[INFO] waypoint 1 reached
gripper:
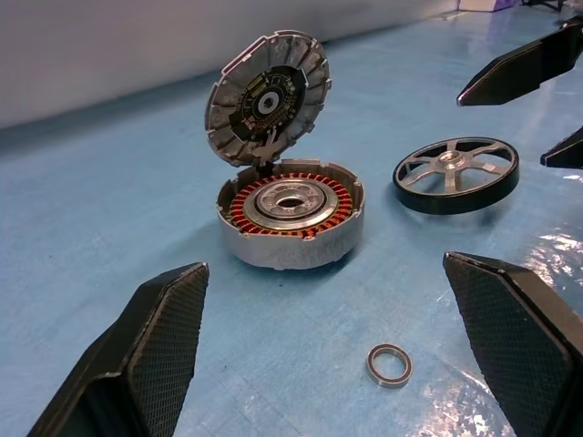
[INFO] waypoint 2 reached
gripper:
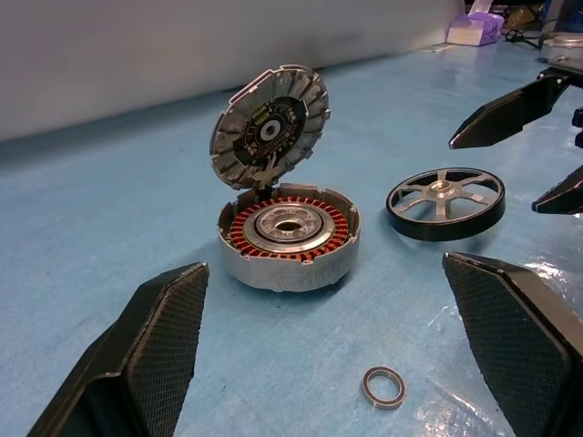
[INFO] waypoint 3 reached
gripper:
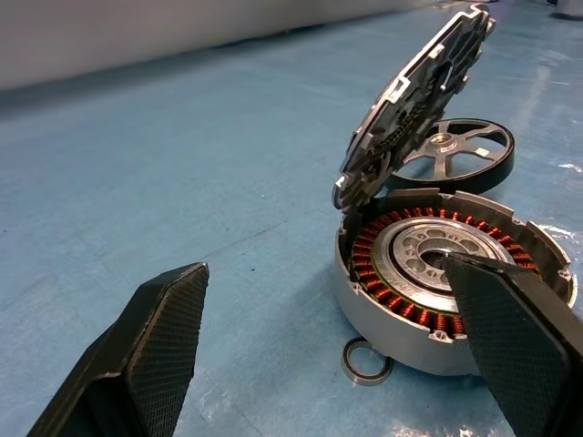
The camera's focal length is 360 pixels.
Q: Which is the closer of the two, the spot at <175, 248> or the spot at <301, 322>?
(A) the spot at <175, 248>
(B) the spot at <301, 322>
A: B
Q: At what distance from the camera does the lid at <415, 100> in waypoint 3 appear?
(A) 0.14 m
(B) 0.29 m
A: A
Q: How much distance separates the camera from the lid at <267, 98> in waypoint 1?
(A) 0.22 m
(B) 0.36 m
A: A
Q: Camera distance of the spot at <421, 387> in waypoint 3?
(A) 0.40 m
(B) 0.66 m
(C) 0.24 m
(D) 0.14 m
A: D
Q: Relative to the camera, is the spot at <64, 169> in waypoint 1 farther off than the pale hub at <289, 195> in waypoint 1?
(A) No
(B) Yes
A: B
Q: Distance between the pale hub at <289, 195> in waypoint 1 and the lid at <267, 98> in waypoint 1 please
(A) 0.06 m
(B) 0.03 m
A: A
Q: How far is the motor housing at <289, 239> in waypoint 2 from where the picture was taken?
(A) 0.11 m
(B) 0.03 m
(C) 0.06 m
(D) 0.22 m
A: D
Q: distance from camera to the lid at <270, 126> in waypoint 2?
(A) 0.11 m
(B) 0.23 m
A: B
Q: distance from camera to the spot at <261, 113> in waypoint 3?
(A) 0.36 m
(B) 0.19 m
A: A
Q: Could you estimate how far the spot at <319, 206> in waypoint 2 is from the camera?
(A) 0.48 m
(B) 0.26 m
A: B
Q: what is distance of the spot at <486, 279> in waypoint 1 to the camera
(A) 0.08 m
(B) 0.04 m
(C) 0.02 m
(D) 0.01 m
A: A
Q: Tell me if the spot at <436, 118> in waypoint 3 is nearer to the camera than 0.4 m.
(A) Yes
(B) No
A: A
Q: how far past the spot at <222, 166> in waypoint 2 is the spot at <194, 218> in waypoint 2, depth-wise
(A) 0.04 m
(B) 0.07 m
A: B
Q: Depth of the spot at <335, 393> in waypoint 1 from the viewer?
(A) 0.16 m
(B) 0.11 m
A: A
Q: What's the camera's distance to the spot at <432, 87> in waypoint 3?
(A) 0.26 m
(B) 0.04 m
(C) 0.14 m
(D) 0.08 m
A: C
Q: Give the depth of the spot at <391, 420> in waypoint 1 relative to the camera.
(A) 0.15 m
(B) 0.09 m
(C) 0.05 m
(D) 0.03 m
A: A
